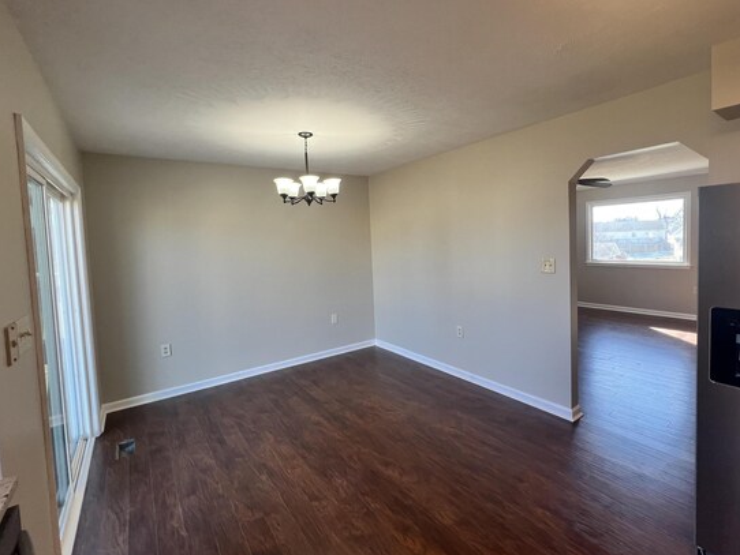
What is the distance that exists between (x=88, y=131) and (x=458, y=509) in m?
3.64

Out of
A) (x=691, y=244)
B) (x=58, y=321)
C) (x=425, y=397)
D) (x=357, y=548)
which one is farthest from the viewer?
(x=691, y=244)

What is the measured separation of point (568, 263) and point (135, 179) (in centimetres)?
401

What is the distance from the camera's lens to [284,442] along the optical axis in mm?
3002

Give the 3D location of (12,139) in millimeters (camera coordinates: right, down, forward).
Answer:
(-1311, -513, 1438)

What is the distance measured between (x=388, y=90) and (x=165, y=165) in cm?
268

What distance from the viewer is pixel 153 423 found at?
11.3 ft

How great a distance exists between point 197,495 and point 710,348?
2.90 meters

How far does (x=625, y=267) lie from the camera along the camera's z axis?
656cm

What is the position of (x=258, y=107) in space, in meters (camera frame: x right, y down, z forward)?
(-0.73, -1.13, 2.47)

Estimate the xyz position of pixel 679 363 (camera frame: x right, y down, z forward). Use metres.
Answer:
(3.47, 0.96, 4.01)

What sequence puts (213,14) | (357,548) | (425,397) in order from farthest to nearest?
(425,397)
(357,548)
(213,14)

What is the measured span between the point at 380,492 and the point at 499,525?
704mm

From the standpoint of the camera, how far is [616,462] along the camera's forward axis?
2.43 meters

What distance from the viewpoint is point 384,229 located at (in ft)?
16.3

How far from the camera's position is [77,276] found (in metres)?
2.98

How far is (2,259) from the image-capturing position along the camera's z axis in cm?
124

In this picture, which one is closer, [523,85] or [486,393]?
[523,85]

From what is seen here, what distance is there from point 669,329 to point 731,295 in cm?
493

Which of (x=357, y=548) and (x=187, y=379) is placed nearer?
(x=357, y=548)

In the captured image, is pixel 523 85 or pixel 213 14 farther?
pixel 523 85

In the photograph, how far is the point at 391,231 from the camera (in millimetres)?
4840

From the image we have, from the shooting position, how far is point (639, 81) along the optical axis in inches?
84.4
